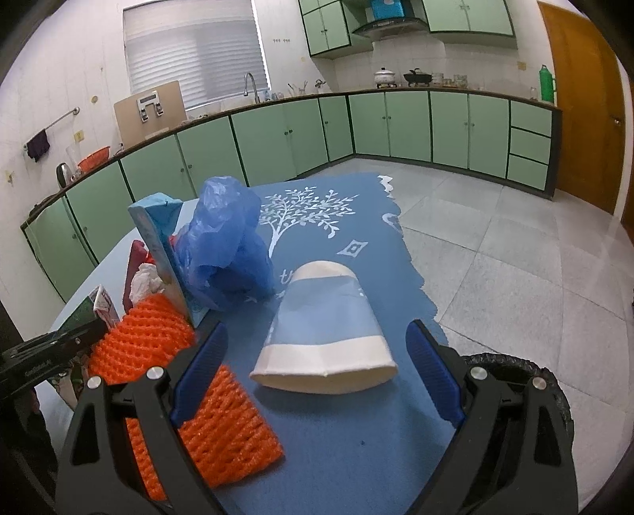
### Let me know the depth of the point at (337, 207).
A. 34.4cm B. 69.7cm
A

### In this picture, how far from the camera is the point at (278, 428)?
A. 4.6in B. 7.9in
A

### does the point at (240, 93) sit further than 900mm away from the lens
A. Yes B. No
A

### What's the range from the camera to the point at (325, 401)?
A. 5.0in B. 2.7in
A

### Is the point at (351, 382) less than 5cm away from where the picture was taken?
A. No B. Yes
A

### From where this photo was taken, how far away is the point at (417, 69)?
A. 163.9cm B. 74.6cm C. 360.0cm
A

